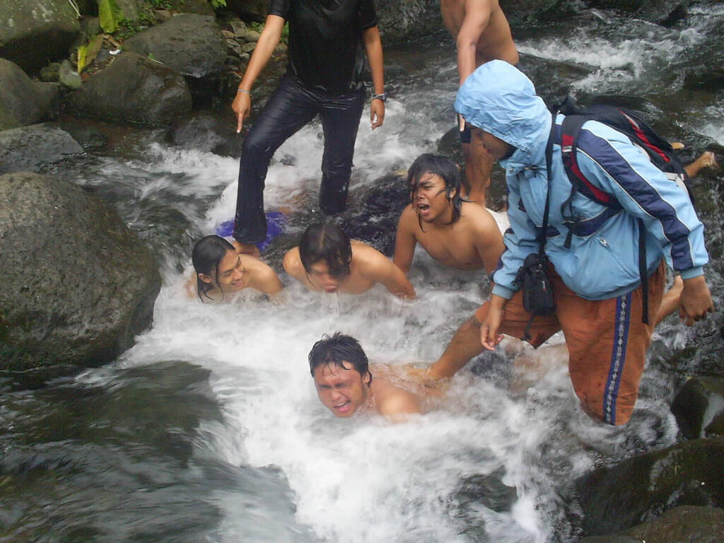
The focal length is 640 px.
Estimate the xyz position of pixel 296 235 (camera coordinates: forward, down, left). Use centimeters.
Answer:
(548, -30, 56)

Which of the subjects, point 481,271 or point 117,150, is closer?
point 481,271

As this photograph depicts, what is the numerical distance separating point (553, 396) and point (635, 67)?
554 cm

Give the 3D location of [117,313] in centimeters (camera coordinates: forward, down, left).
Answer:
(430, 28, 164)

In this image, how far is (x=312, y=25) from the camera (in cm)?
447

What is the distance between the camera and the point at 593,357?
2.99m

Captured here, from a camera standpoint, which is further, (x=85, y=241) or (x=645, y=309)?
(x=85, y=241)

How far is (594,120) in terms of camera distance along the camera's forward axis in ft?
8.17

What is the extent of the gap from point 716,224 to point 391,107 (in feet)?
12.6

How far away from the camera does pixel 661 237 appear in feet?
7.95

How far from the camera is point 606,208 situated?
2551mm

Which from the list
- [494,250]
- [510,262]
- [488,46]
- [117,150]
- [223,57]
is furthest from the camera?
[223,57]

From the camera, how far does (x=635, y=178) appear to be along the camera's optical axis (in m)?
2.35

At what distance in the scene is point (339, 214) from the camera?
559 cm

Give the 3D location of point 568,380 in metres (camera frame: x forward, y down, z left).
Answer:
(4.08, 0.69, -1.31)

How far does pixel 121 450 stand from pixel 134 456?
0.09m

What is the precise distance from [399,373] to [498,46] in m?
2.72

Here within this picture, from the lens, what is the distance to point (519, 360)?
4.22 m

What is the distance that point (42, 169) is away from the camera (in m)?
6.09

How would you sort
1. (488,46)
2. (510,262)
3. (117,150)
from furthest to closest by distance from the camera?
(117,150) > (488,46) > (510,262)

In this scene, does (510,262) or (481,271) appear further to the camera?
(481,271)

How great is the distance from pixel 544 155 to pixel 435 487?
192 cm

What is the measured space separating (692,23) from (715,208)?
5357 mm
